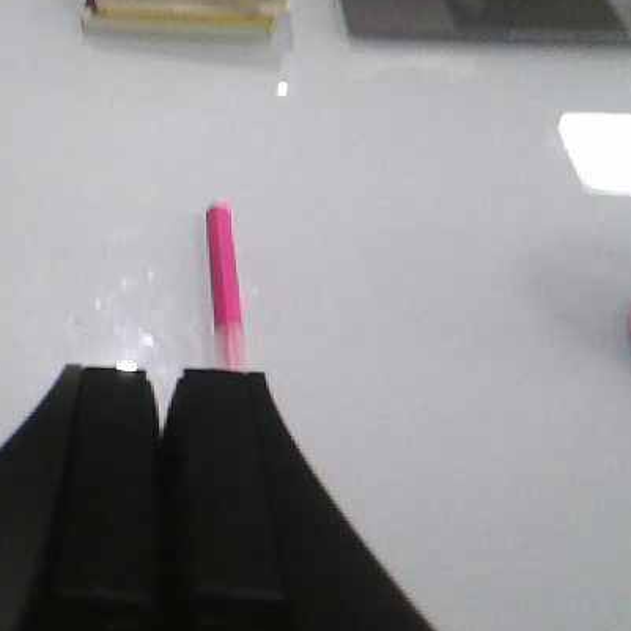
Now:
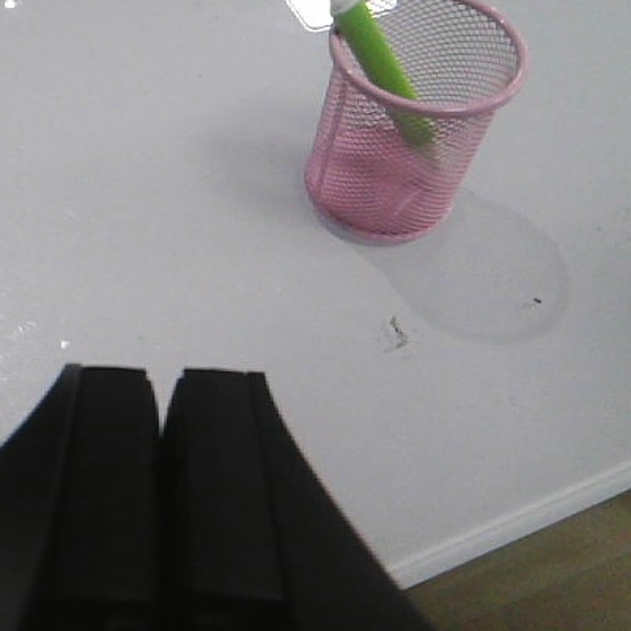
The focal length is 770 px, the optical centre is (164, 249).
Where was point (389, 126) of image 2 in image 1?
out of view
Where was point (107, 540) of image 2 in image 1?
on the gripper
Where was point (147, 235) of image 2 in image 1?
[448, 321]
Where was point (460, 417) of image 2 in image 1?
out of view
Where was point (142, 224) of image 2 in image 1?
[445, 310]
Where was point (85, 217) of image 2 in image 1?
[392, 288]
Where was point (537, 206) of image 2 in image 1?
out of view
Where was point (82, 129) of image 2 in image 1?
[404, 212]
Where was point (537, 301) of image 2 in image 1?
out of view
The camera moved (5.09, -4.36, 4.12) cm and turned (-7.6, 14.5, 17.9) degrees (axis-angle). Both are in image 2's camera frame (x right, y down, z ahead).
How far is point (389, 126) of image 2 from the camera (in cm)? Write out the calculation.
In image 1: out of view, so can't triangulate
Depth: about 34.7 cm
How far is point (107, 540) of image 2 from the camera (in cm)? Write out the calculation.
In image 1: it moves with the camera, so can't triangulate
Depth: about 7.9 cm
